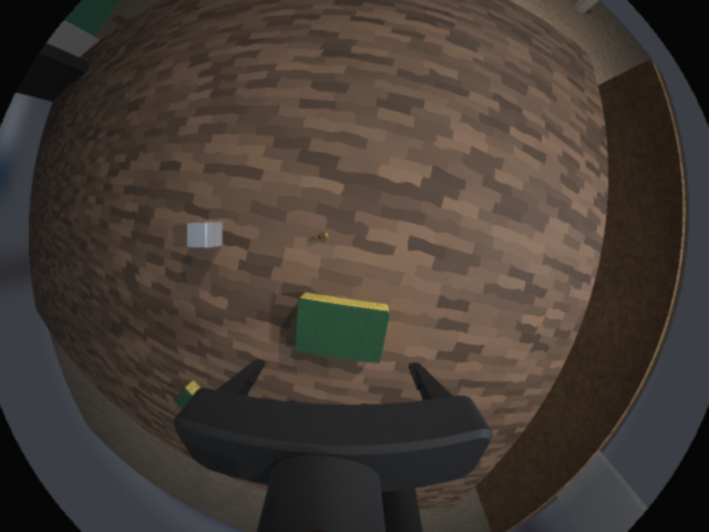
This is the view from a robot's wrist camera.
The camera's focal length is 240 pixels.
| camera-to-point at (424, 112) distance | 23 cm |
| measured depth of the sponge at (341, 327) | 25 cm |
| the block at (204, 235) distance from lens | 23 cm |
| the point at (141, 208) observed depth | 26 cm |
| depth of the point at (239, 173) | 25 cm |
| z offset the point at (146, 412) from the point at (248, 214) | 8 cm |
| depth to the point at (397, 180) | 25 cm |
